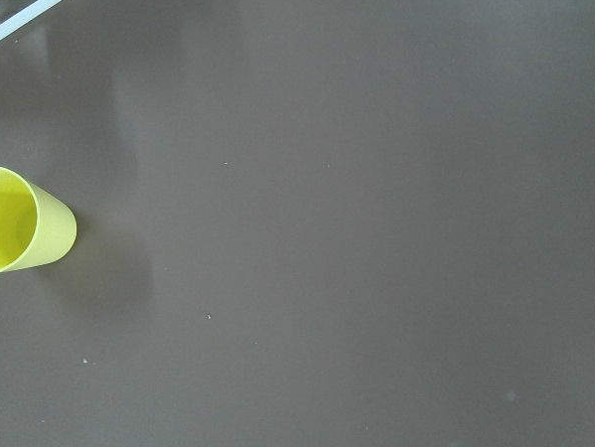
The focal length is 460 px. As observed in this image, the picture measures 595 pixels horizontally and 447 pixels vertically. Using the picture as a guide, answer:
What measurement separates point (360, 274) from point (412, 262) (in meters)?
0.046

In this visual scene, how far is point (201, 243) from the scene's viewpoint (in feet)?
1.272

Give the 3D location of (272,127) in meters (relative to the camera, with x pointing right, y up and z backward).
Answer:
(-0.022, 0.083, -0.402)

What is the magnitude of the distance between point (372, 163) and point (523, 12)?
0.202m

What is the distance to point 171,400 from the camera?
0.371 meters

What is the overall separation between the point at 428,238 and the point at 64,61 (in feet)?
1.153

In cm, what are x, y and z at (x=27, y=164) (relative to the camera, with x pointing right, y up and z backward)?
(-22.8, 5.0, -39.1)

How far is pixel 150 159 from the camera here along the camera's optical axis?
39.5 centimetres

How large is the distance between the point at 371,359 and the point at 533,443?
152 mm

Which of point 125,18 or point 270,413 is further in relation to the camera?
point 125,18

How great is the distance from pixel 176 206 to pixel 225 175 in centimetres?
4.9

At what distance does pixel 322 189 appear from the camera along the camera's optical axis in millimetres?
397

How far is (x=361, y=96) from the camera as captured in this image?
0.409 meters

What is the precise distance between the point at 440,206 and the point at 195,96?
0.233 meters

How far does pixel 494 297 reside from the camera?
0.392 meters

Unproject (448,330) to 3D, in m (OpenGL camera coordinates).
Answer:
(0.127, -0.090, -0.387)

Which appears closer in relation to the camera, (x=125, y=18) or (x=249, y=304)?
(x=249, y=304)

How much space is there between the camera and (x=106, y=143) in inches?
15.56

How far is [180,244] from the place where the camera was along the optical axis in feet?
1.270

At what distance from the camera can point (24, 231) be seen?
1.243ft

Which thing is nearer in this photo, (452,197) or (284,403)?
(284,403)
